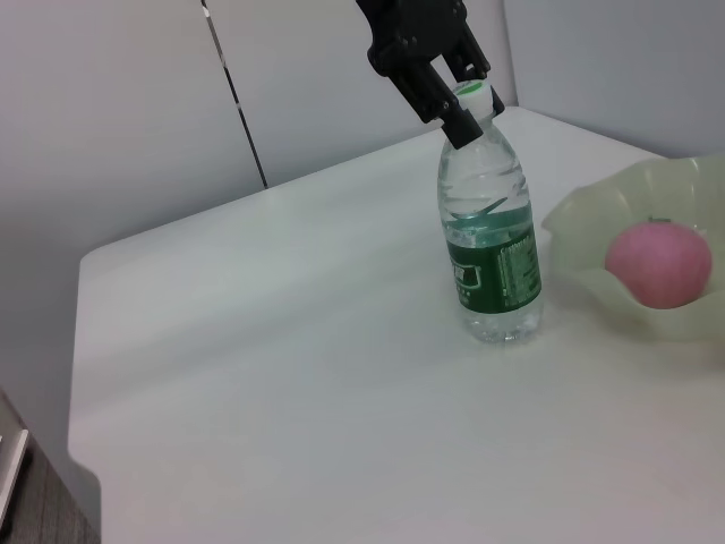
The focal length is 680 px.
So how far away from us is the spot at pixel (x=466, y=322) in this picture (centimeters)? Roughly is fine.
That's 52 cm.

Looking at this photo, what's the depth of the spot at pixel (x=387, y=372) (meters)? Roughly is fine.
Depth: 0.49 m.

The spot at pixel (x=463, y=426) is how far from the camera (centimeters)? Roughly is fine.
Maybe 43 cm.

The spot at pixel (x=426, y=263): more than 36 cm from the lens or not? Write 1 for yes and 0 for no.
1

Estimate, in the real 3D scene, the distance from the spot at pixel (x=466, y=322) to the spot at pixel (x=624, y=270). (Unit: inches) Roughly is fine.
They're about 5 in apart.

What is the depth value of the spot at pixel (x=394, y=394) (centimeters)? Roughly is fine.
It's about 47 cm away.

